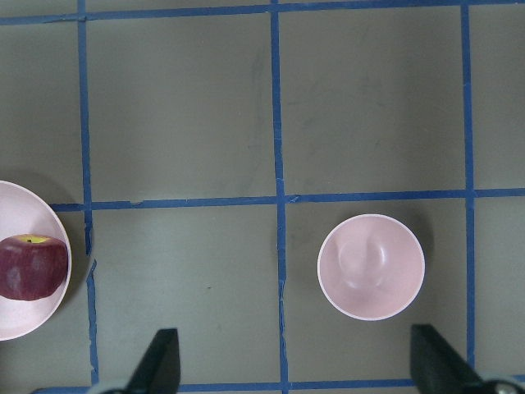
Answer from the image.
1. How far in front of the tool tip does the apple at (34, 260) sit along the gripper's axis, ignoring sideways offset? Answer in a sentence.
The approach depth from the fingertips to the apple at (34, 260) is about 24.2 centimetres.
2. To center the gripper on the apple at (34, 260), go left or right? Answer in a sentence.
Compared with the jaws, the apple at (34, 260) is off to the left.
